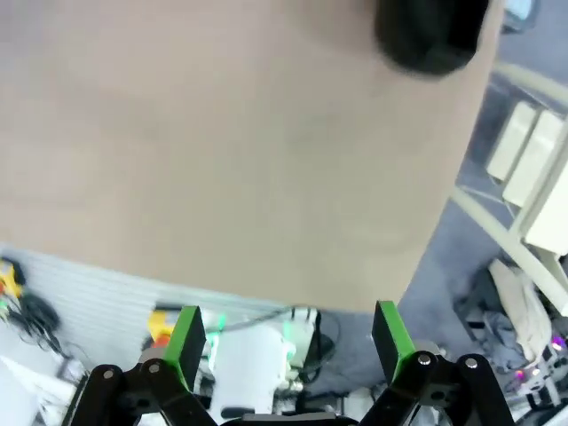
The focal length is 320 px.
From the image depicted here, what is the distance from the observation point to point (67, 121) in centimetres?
28.4

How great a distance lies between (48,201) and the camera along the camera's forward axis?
0.344 meters

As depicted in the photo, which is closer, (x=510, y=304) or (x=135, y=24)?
(x=135, y=24)

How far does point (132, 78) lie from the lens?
10.27 inches

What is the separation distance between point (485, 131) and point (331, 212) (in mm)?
1145

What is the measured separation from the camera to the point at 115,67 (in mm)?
254

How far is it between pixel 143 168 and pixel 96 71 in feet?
0.372

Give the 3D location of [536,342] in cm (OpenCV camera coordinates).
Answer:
(118.2, 57.9, 110.1)

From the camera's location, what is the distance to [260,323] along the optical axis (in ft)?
2.024

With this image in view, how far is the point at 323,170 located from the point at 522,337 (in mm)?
1423

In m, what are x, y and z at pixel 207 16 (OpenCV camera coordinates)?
(-0.064, -0.169, 0.230)

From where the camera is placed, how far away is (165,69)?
256mm

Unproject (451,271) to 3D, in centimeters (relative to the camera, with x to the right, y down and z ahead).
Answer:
(87.9, 27.7, 153.4)

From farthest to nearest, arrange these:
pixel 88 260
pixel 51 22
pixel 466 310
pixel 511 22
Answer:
1. pixel 466 310
2. pixel 511 22
3. pixel 88 260
4. pixel 51 22

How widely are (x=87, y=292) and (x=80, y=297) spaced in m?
0.045

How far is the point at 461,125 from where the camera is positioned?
26.7 cm

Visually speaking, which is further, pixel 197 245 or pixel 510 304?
pixel 510 304

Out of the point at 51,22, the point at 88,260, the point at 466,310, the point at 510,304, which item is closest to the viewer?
the point at 51,22

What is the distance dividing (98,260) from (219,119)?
26.9 centimetres

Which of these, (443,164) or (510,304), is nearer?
(443,164)

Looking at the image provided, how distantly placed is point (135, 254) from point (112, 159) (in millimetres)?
130

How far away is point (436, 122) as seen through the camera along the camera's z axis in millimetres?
268

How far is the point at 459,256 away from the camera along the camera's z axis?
4.847ft
